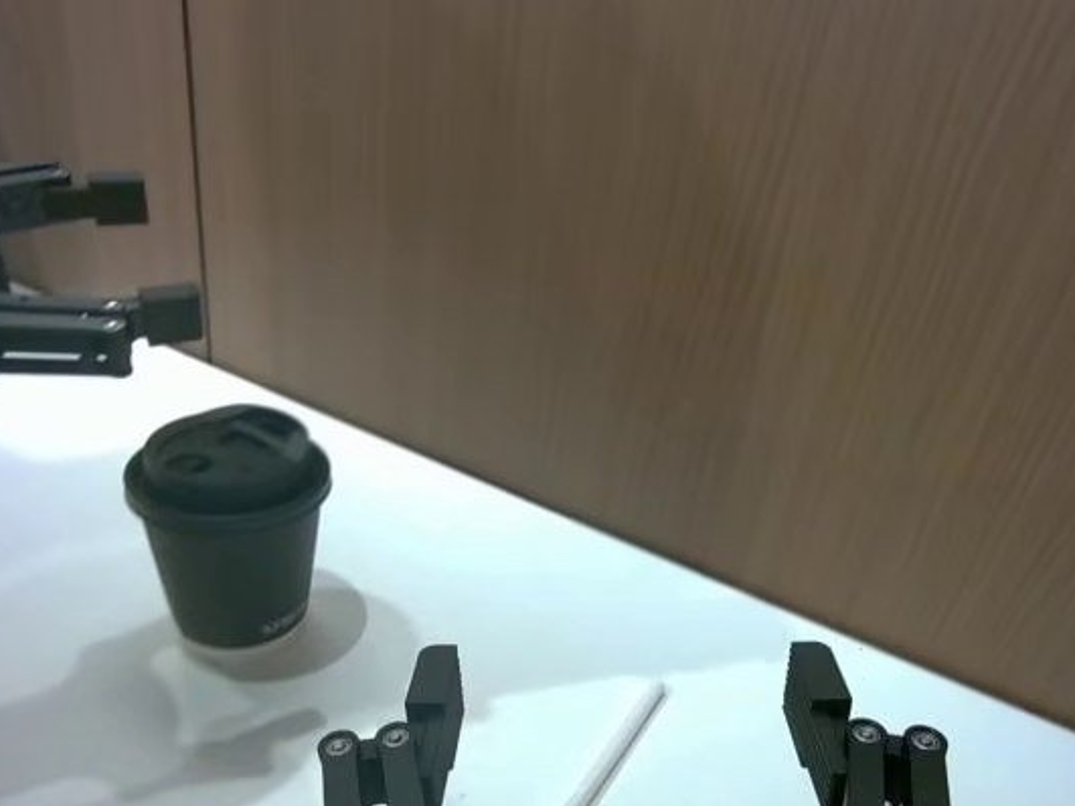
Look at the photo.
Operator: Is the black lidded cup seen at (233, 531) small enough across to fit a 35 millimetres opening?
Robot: No.
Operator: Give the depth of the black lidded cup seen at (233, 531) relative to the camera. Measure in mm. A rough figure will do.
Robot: 340 millimetres.
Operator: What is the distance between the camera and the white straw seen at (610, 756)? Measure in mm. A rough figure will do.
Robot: 381 millimetres.
